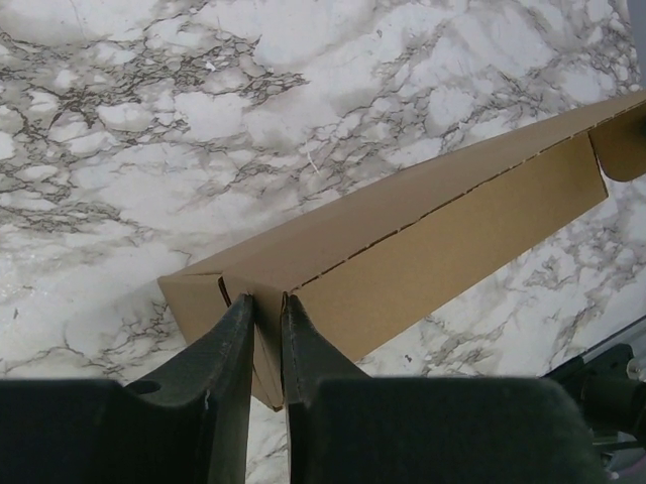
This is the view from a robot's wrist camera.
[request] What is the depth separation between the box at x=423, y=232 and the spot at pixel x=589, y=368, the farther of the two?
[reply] Just about 35.7 centimeters.
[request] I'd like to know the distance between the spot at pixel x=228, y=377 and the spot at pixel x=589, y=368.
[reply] Close to 61.8 centimeters.
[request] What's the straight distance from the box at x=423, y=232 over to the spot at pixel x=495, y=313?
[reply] 33.7 centimeters or so.
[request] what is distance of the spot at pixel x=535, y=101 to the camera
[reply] 55.6 centimeters.
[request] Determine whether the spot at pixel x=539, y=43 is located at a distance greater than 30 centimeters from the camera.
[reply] Yes
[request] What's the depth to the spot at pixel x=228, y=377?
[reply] Around 7.9 centimeters.
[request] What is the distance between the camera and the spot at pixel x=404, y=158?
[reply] Around 45.3 centimeters.
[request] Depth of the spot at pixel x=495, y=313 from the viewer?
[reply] Approximately 50.5 centimeters.
